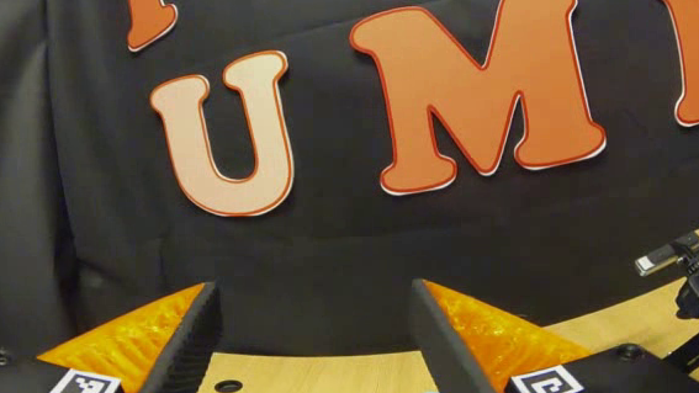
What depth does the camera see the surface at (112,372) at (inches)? 3 inches.
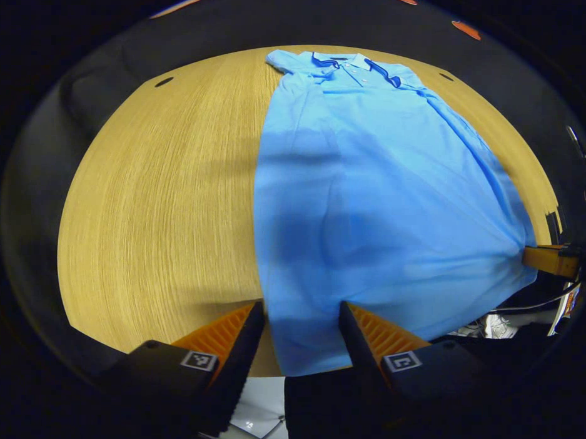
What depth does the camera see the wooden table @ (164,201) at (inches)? 7 inches.
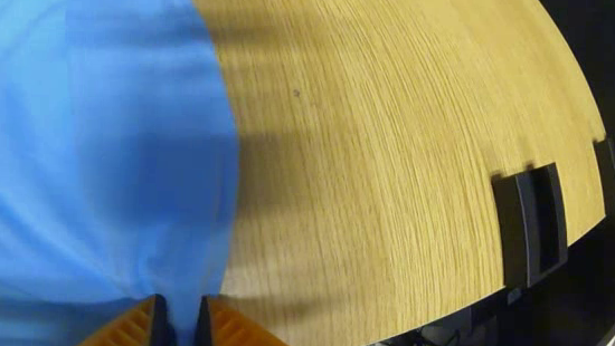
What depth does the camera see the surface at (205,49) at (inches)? 6 inches.
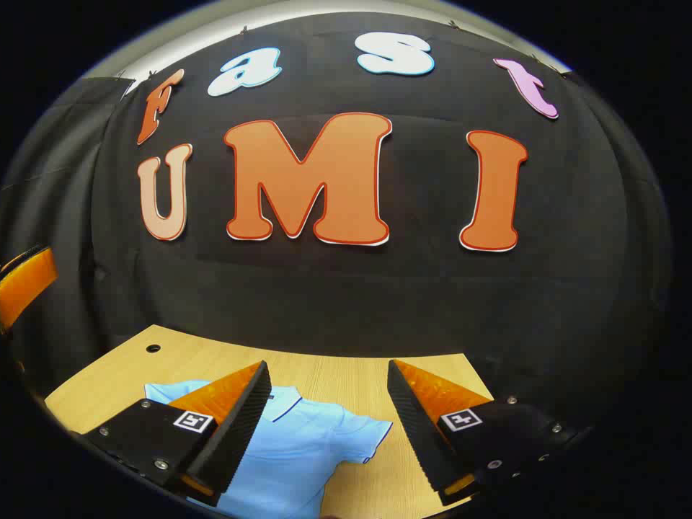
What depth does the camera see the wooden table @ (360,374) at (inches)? 20 inches.
